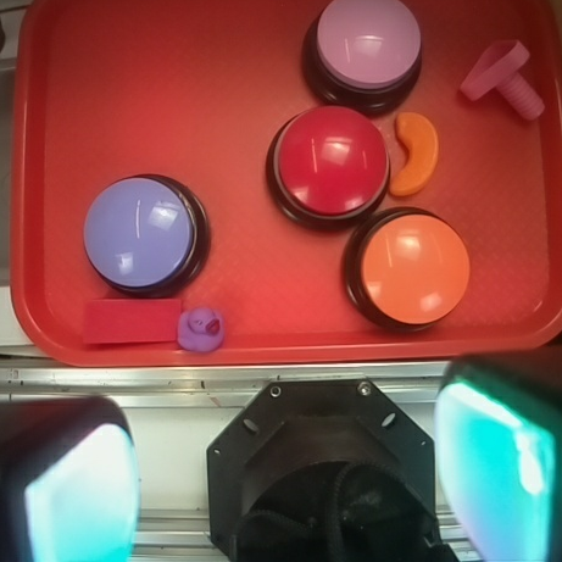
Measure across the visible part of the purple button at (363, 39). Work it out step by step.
Physical size: about 7.2 cm
Edges: (317, 39), (419, 39)
Apparent size = 419 - 317 = 102 px
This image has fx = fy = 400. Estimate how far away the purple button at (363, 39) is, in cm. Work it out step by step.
Distance from the camera = focal length * physical size / apparent size = 400 * 7.2 / 102 = 28.2 cm
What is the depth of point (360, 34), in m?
0.269
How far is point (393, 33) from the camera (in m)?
0.270
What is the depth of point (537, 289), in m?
0.297
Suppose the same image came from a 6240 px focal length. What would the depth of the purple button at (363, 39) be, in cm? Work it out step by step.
Distance from the camera = focal length * physical size / apparent size = 6240 * 7.2 / 102 = 440.5 cm
